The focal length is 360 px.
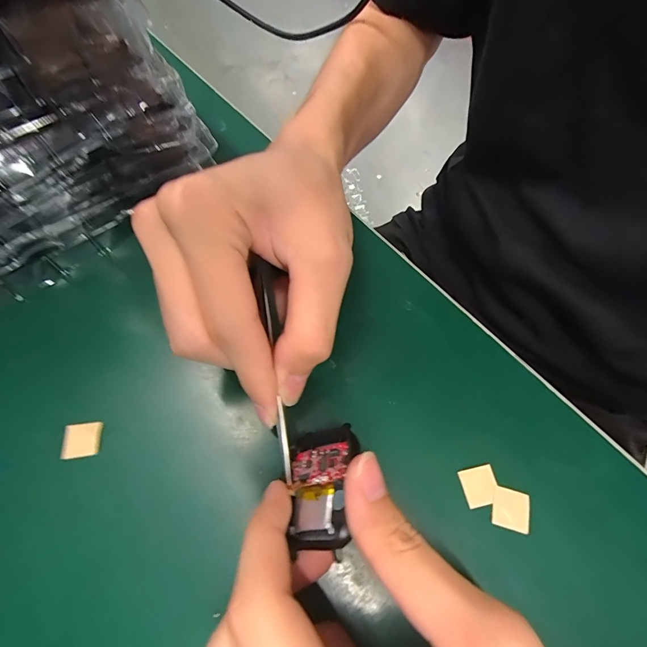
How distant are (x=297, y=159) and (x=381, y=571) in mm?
172

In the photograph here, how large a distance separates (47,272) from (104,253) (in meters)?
0.031

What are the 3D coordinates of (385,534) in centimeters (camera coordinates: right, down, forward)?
(2.0, 6.9, 11.7)

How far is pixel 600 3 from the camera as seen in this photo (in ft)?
0.684

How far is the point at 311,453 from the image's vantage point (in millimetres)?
155

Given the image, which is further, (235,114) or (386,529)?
(235,114)

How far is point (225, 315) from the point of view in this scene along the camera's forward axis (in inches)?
5.24

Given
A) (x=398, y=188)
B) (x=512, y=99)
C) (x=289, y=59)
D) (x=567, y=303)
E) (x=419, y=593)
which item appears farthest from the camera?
(x=289, y=59)

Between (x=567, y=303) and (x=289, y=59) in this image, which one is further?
(x=289, y=59)

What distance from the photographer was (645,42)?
0.203 meters

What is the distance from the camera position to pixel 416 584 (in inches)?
4.29

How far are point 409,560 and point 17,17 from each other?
240 millimetres

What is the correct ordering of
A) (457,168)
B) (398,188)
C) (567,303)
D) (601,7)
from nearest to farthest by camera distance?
(601,7) < (567,303) < (457,168) < (398,188)

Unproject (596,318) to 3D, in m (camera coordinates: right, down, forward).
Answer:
(0.236, -0.004, 0.309)

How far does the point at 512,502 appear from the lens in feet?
0.511

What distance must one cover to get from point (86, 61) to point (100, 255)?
9.8 cm

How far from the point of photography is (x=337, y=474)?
142mm

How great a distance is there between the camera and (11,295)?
0.649ft

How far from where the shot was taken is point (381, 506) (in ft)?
0.405

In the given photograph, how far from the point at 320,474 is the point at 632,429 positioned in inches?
13.73

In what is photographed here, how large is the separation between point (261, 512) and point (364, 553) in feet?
0.130

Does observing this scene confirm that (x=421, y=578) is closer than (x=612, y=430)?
Yes

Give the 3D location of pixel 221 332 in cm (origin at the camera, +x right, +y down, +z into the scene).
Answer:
(-3.8, 0.3, 13.4)
